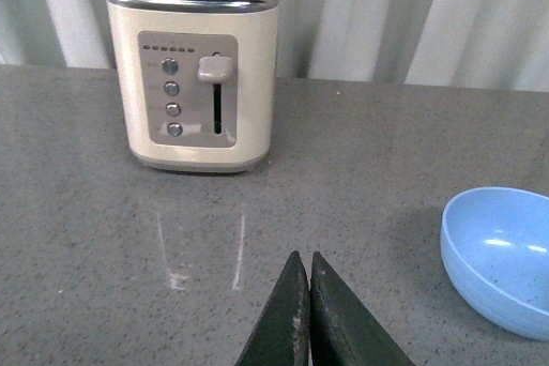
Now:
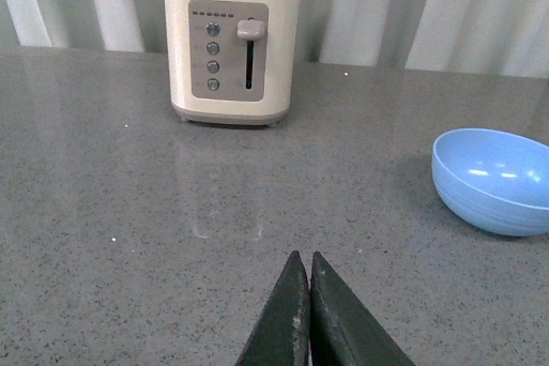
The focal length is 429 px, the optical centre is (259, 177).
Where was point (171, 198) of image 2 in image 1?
[118, 286]
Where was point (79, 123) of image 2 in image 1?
[21, 171]
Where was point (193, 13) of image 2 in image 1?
[144, 47]
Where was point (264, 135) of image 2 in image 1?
[239, 184]
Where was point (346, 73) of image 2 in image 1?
[338, 92]
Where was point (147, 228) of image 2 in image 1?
[82, 337]
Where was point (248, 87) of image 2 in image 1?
[217, 131]
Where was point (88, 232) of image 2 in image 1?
[5, 346]
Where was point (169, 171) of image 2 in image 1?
[120, 243]
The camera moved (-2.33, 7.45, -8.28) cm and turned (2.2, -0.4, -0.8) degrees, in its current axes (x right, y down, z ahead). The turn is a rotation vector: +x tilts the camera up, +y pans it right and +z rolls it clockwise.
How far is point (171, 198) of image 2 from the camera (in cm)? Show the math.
In image 1: (118, 286)
Lens distortion: small
Corrected for the turn = (118, 286) rotated by (-2.2, 0.4, 0.8) degrees = (118, 301)
Disparity in y = 301 - 198 = 103 px
Pixels from centre = 301 - 177 = 124 px
Depth = (focal length * move down - pixels from centre * move ahead) / disparity = (429 * 7.45 - 124 * (-8.28)) / 103 = (3196.05 - (-1026.72)) / 103 = 4222.77 / 103 = 41.0 cm
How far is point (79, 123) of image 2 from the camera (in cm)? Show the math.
In image 1: (21, 171)
Lens distortion: small
Corrected for the turn = (21, 171) rotated by (-2.2, 0.4, 0.8) degrees = (25, 184)
Disparity in y = 184 - 123 = 61 px
Pixels from centre = 184 - 177 = 7 px
Depth = (focal length * move down - pixels from centre * move ahead) / disparity = (429 * 7.45 - 7 * (-8.28)) / 61 = (3196.05 - (-57.96)) / 61 = 3254.01 / 61 = 53.3 cm
